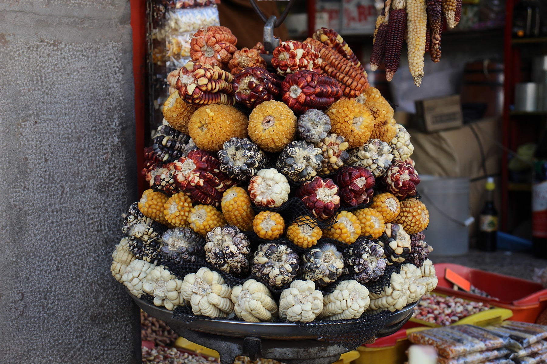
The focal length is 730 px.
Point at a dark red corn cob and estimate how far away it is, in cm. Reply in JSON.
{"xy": [394, 40], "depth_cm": 127.0}
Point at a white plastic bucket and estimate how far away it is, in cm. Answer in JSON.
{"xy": [446, 213], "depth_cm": 273.8}
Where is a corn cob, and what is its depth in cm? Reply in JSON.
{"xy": [341, 70], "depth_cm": 129.1}
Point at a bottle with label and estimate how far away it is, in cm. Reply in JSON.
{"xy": [488, 220], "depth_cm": 294.4}
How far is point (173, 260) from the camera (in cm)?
117.8
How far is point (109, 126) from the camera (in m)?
1.40
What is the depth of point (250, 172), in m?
1.16
